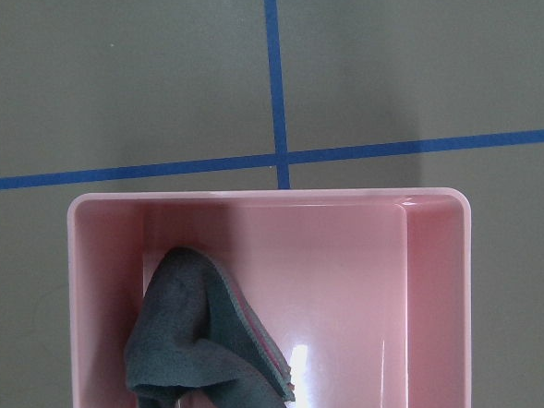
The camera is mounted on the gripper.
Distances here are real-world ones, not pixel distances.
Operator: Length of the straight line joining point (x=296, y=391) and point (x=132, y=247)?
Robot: 7.3 inches.
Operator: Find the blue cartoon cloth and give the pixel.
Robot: Can't see any blue cartoon cloth.
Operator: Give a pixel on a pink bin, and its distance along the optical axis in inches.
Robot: (x=437, y=292), 11.6 inches
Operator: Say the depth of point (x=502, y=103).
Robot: 13.7 inches.
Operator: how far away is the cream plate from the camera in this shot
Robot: Can't see any cream plate.
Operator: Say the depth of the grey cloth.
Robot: 11.9 inches.
